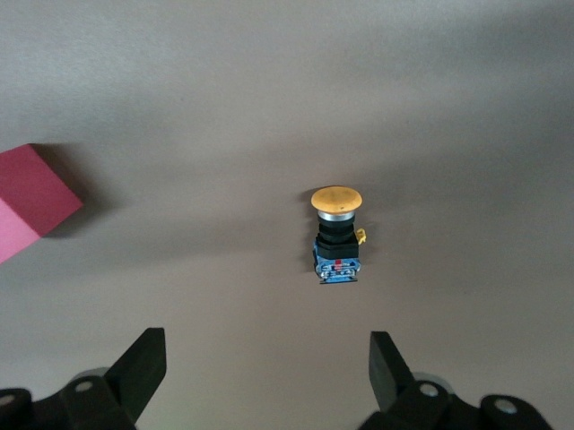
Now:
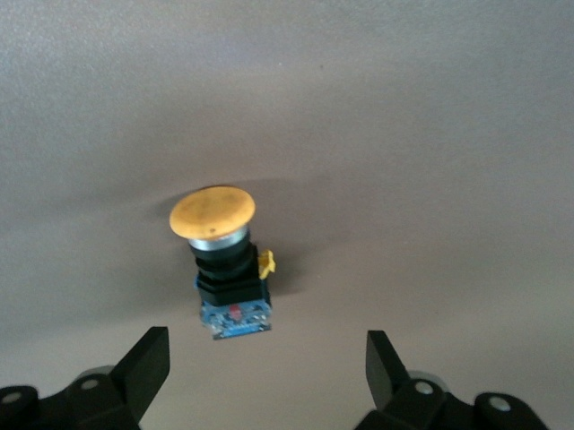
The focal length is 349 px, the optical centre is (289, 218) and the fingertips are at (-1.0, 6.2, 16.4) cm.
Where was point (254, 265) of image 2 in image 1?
[353, 236]
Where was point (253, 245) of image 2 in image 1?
[353, 224]
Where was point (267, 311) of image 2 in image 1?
[358, 267]
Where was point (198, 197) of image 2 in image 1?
[328, 190]
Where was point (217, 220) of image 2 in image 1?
[344, 203]
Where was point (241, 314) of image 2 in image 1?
[342, 267]
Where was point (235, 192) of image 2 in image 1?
[349, 190]
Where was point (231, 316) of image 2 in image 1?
[335, 267]
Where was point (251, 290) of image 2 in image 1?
[351, 251]
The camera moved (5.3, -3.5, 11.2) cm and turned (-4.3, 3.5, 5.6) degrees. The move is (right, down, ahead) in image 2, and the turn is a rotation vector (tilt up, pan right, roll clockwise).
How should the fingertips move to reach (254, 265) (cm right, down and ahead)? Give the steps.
Same point in image 1: (353, 236)
Lens distortion: small
Without the rotation = (353, 236) rotated by (4.3, -3.5, -5.6) degrees = (331, 205)
Shift in x = 331 - 254 = 77 px
Pixels from centre = 331 - 289 = 42 px
Depth = (focal length * move right - pixels from centre * move ahead) / shift = (349 * 5.3 - 42 * 11.2) / 77 = (1849.7 - 470.4) / 77 = 1379.3 / 77 = 17.9 cm
Right of the camera = (x - centre x) * depth / focal length = (254 - 289) * 17.9 / 349 = -1.8 cm
Down from the camera = (y - centre y) * depth / focal length = (265 - 218) * 17.9 / 349 = 2.4 cm
From the fingertips = (right, down, depth) - fingertips = (-1.8, 2.4, 17.9) - (-1.0, 6.2, 16.4) = (-0.8, -3.8, 1.5) cm
Between the fingers? no
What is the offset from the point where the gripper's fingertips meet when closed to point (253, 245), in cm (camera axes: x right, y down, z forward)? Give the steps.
Same point in image 1: (353, 224)
Lens distortion: small
Without the rotation = (353, 224) rotated by (4.3, -3.5, -5.6) degrees = (330, 193)
Shift in x = 330 - 253 = 77 px
Pixels from centre = 330 - 289 = 41 px
Depth = (focal length * move right - pixels from centre * move ahead) / shift = (349 * 5.3 - 41 * 11.2) / 77 = (1849.7 - 459.2) / 77 = 1390.5 / 77 = 18.1 cm
Right of the camera = (x - centre x) * depth / focal length = (253 - 289) * 18.1 / 349 = -1.9 cm
Down from the camera = (y - centre y) * depth / focal length = (245 - 218) * 18.1 / 349 = 1.4 cm
From the fingertips = (right, down, depth) - fingertips = (-1.9, 1.4, 18.1) - (-1.0, 6.2, 16.4) = (-0.9, -4.8, 1.7) cm
Between the fingers? no
